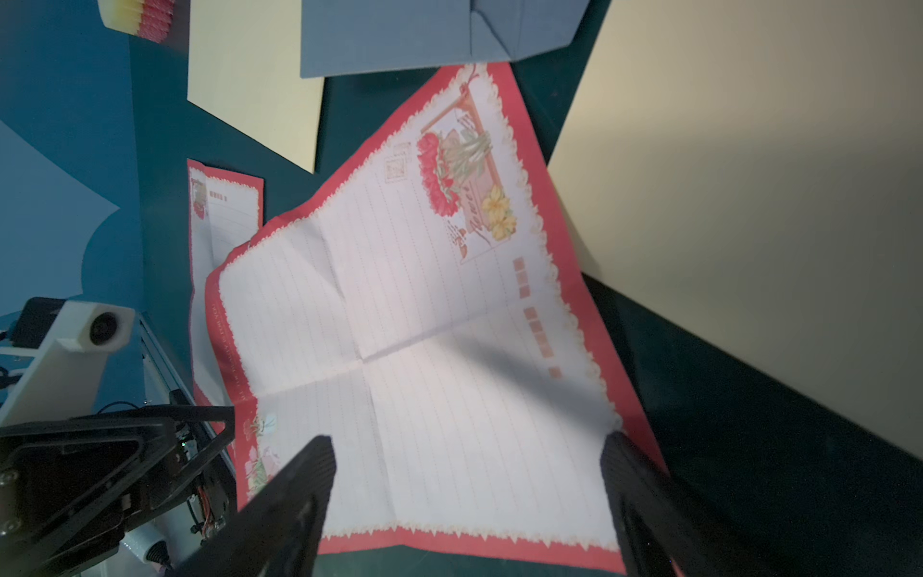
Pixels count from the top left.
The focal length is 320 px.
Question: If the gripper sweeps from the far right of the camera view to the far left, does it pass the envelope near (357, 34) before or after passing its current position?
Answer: after

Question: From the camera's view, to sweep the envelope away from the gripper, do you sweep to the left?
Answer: yes

